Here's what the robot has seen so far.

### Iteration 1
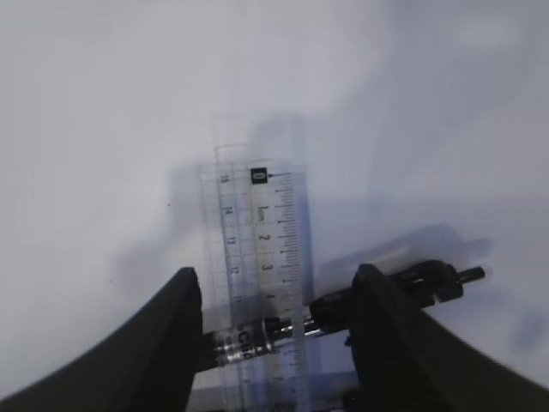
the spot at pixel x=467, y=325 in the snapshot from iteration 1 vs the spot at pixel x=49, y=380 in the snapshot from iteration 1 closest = the spot at pixel x=49, y=380 in the snapshot from iteration 1
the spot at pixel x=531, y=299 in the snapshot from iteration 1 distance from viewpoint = 15 centimetres

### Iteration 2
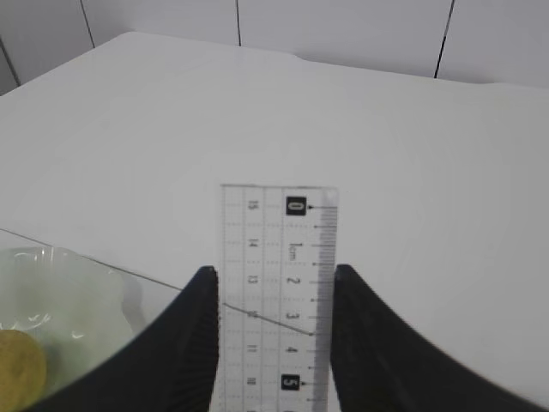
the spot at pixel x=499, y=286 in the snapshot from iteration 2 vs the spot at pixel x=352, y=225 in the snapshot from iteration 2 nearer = the spot at pixel x=499, y=286 in the snapshot from iteration 2

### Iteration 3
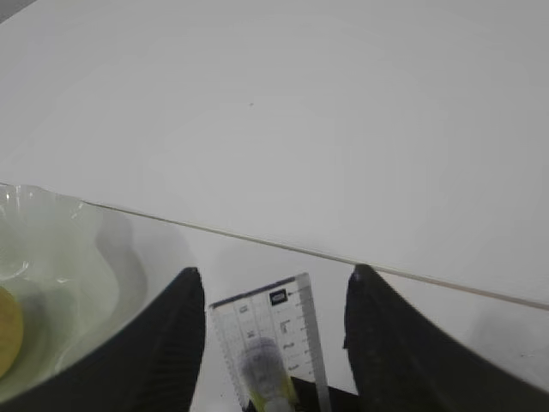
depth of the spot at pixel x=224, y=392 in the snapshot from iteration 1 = 16 centimetres
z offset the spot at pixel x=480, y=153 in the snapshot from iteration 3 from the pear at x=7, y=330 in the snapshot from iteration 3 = 9 centimetres
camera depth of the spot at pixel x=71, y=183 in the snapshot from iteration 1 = 14 centimetres
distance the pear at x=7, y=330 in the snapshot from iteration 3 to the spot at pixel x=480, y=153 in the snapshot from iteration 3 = 38 centimetres
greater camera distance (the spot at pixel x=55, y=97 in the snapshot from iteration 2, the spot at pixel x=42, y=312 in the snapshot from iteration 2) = the spot at pixel x=55, y=97 in the snapshot from iteration 2
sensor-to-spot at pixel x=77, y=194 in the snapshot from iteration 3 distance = 40 centimetres
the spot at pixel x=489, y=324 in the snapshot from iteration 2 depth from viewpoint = 37 centimetres
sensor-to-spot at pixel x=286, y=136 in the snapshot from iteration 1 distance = 14 centimetres
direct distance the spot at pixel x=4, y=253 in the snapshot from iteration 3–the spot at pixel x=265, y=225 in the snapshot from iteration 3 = 21 centimetres
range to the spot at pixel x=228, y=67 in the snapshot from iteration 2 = 82 centimetres
